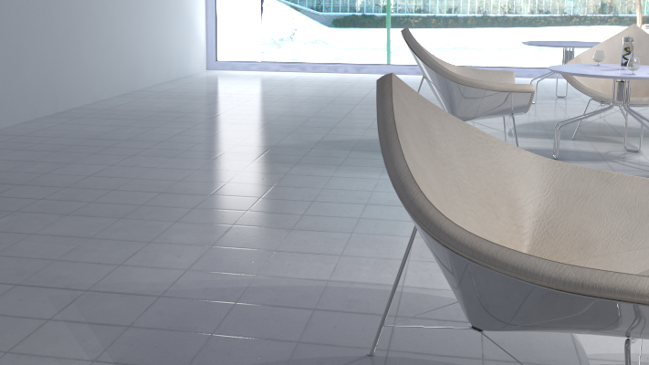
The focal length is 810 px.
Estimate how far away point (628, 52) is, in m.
4.636
